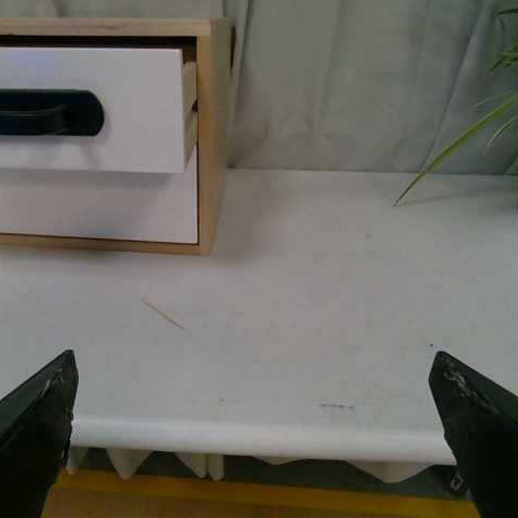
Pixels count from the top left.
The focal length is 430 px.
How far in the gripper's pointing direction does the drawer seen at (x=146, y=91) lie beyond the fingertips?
21.3 centimetres forward.
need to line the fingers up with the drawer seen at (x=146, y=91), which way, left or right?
The answer is left.
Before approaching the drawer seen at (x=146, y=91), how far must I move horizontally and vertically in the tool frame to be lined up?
Move 4.9 centimetres left and 2.9 centimetres up.
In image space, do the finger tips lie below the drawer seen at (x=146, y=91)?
Yes.
